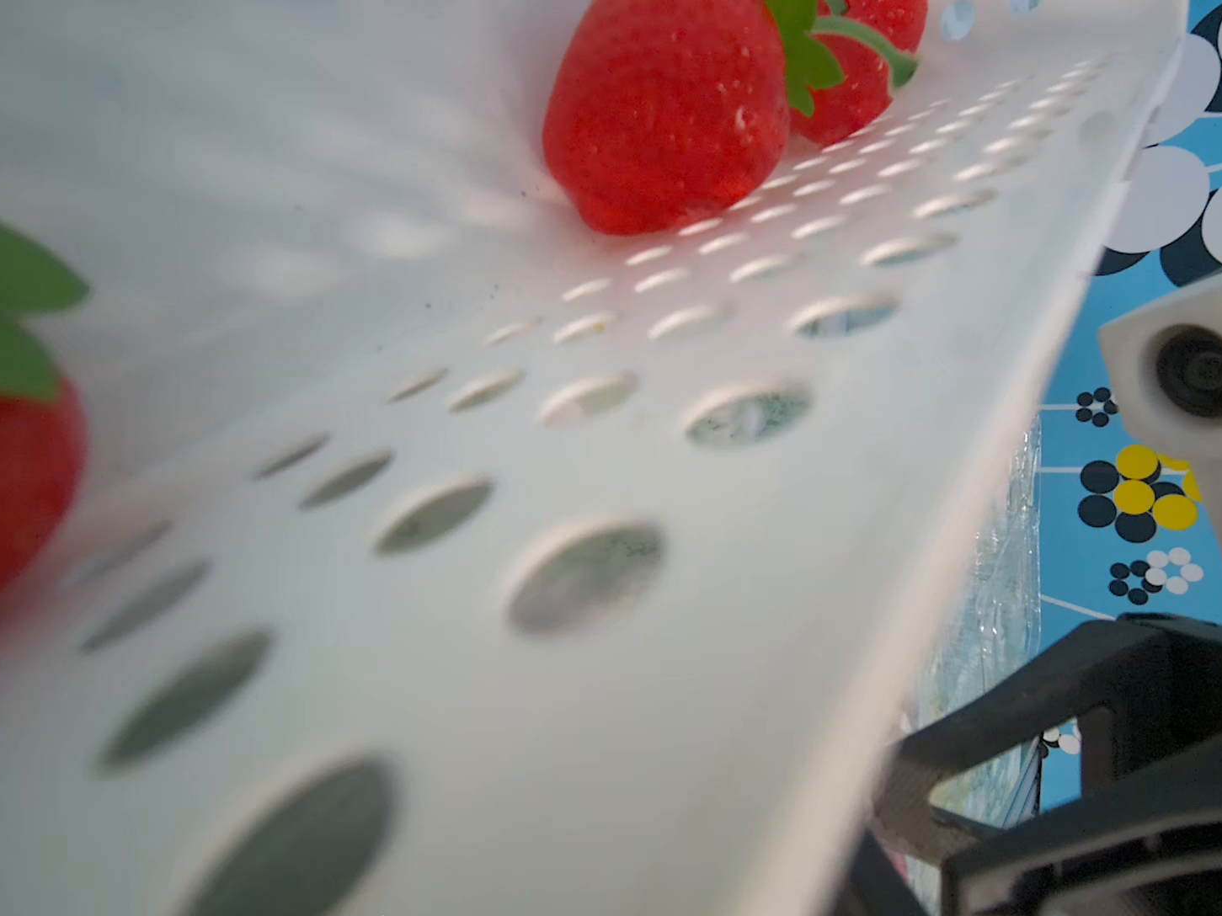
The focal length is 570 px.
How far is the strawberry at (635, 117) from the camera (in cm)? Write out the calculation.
True size ~ 4.0 cm
Opposite edges: (546, 117), (787, 117)
Size in the image = 787 - 546 = 241 px
Depth = focal length * true size / size in the image = 570 * 4.0 / 241 = 9.5 cm
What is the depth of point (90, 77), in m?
0.058
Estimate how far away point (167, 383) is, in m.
0.065
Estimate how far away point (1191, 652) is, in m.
0.130
